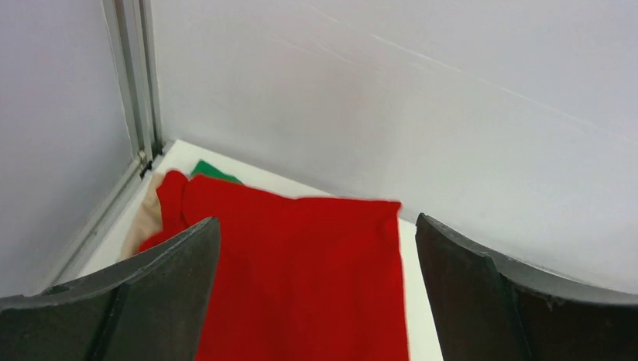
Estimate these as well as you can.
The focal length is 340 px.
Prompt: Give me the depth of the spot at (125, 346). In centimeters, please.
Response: ~7.5 centimeters

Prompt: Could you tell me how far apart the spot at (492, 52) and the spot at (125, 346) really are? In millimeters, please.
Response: ~357 millimeters

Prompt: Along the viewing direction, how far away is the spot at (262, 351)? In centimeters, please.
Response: ~27.2 centimeters

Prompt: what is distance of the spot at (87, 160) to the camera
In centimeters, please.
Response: ~38.0 centimeters

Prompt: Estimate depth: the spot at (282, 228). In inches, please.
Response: ~13.7 inches

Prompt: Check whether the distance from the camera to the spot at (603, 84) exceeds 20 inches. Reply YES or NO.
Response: NO

